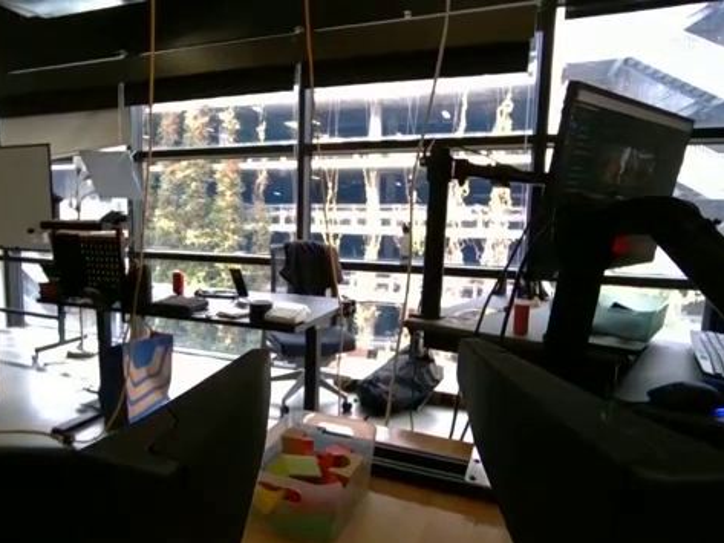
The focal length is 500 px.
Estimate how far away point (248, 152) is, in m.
3.639
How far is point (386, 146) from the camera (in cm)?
331.2
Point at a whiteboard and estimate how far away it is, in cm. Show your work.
Position in the image: (0, 173)
Edges: (2, 148), (8, 247)
Apparent size = √((8 - 2)² + (247 - 148)²) = 99 px
True size ≈ 71.9 cm
Depth = focal length × true size / apparent size = 500 × 71.9 / 99 = 363.1 cm
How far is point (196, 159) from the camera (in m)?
3.789
